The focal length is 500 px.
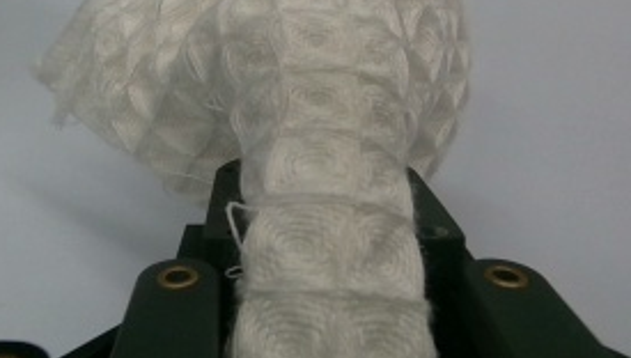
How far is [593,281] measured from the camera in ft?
0.526

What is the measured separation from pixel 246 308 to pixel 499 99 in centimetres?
17.0

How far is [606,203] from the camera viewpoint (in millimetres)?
179

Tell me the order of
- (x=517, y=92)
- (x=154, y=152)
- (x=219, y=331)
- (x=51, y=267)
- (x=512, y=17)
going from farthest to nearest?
1. (x=512, y=17)
2. (x=517, y=92)
3. (x=51, y=267)
4. (x=154, y=152)
5. (x=219, y=331)

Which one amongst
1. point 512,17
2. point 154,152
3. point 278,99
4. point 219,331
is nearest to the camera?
point 219,331

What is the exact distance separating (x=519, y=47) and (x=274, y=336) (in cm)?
20.6

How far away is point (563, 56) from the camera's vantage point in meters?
0.226

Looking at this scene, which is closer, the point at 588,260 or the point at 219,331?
the point at 219,331

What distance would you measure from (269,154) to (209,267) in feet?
0.066

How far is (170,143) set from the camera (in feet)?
0.383

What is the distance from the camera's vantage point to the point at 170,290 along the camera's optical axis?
69 mm

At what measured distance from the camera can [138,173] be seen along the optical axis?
171 mm

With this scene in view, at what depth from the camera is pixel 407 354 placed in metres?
0.065

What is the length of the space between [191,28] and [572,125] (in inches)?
6.32

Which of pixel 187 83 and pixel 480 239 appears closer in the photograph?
pixel 187 83

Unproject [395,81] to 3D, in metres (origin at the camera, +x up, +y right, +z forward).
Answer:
(0.017, 0.014, 0.088)

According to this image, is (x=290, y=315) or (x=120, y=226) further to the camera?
(x=120, y=226)

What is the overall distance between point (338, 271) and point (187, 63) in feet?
0.181

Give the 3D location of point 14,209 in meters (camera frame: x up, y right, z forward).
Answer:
(-0.010, -0.100, 0.158)

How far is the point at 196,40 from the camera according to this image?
97 mm

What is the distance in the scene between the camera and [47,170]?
0.168 meters

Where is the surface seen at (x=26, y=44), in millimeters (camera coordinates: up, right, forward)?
(59, -126, 206)

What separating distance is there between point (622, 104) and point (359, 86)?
0.170 meters
